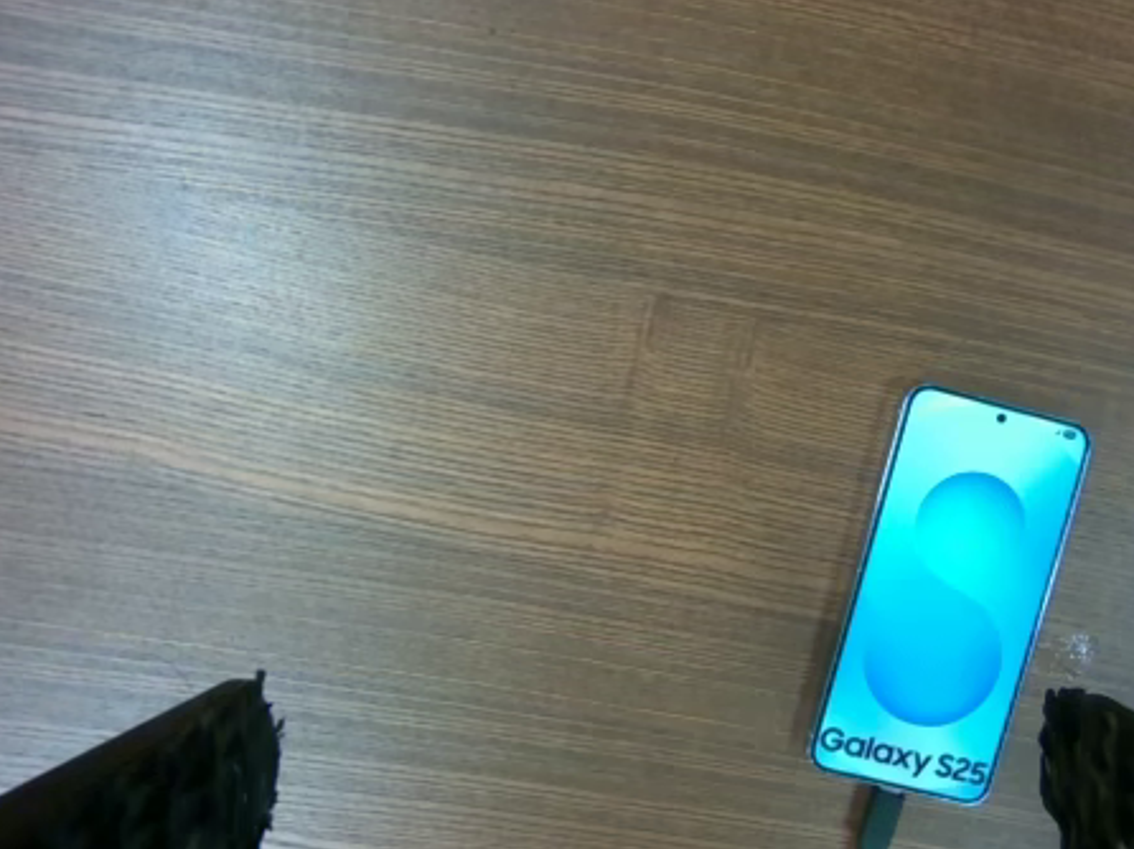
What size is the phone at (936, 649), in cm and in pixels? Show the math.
Actual span ≈ 14.5 cm
Edges: (899, 787), (1002, 404)
Span in pixels = √((1002 − 899)² + (787 − 404)²) = 397 px
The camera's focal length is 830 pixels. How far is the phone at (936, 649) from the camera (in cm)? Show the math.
Depth = focal length × actual span ÷ span in pixels = 830 × 14.5 ÷ 397 = 30.3 cm
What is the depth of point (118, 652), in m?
0.293
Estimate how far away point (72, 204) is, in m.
0.282
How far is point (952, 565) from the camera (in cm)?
29.9
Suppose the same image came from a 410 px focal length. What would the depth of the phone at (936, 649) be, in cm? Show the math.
Depth = focal length × actual span ÷ span in pixels = 410 × 14.5 ÷ 397 = 15.0 cm
